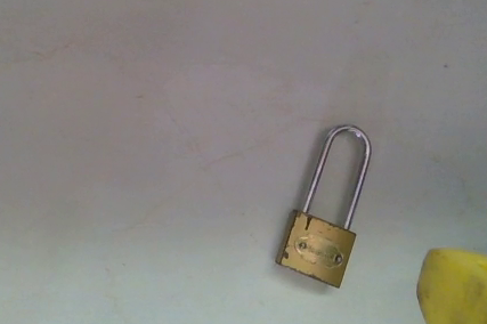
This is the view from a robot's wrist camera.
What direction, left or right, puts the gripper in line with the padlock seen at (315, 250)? The padlock seen at (315, 250)? right.
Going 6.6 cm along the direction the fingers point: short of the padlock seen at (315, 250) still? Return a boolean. true
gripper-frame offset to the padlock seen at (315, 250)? The gripper should go 5.6 cm right, 7.2 cm down and 8.4 cm forward.
